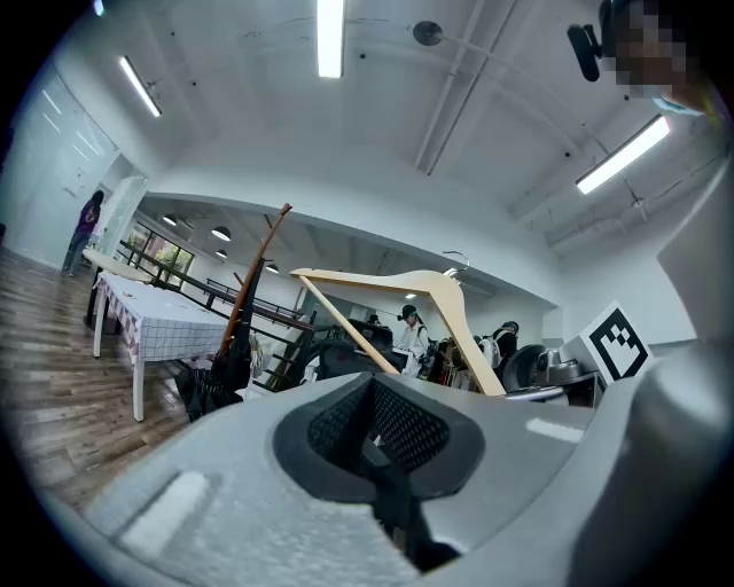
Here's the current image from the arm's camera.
Tell me if pixel (x=358, y=305) is nearer to the camera than 1000 cm.
Answer:
yep
Can you see whether pixel (x=243, y=231) or the rack seen at (x=249, y=276) is farther from the camera?
Answer:
pixel (x=243, y=231)
Depth estimate for pixel (x=354, y=378), please.
Answer:
9.9 cm
From this vantage point, how far off is pixel (x=289, y=182)?
Answer:
198.0 cm
How much distance separates the camera from pixel (x=439, y=401)?
Answer:
6.9 cm
Does pixel (x=234, y=339) lie farther from the camera than pixel (x=381, y=404)?
Answer:
yep
